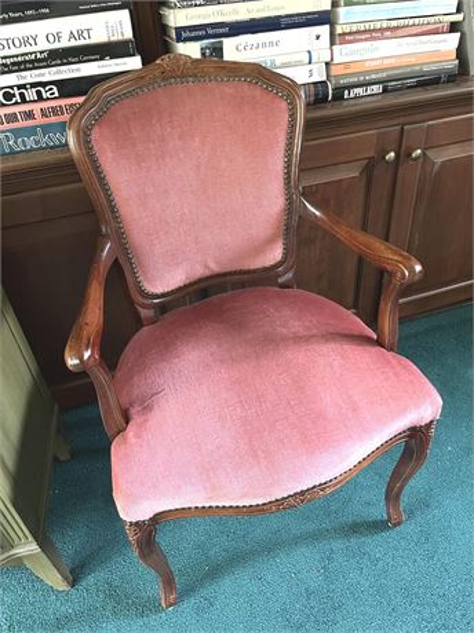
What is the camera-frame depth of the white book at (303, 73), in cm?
112.4
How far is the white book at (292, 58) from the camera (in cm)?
110.3
